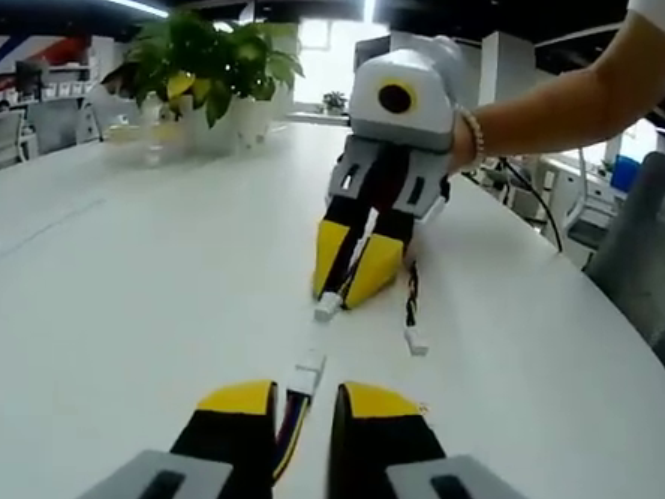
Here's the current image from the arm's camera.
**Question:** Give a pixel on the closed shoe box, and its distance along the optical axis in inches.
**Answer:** The camera can't see the closed shoe box from here.

**Question:** From the camera's viewpoint, is point <261, 309> closer in than point <469, 301>? (Y/N)
**Answer:** Y.

**Question:** How far away from the viewer does point <240, 309> sit? I need it in inches.
**Answer:** Its depth is about 6.8 inches.

**Question:** Find the white bench and give the pixel.
**Answer:** <78, 298>

